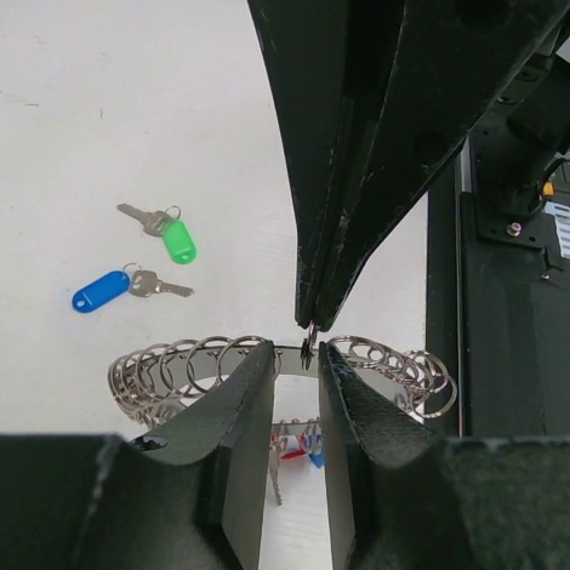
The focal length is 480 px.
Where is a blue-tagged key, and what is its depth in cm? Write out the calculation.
Position in the image: (93, 296)
Opposite edges: (74, 307), (128, 275)
Size in the image = sqrt((128 - 74)^2 + (307 - 275)^2) = 63 px
Physical size: about 4.8 cm
Distance from the camera = focal length * physical size / size in the image = 480 * 4.8 / 63 = 36.6 cm
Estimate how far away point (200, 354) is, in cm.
18.0
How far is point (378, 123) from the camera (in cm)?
10.1
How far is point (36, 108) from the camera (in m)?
0.475
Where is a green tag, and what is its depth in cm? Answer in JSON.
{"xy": [177, 239], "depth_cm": 41.8}
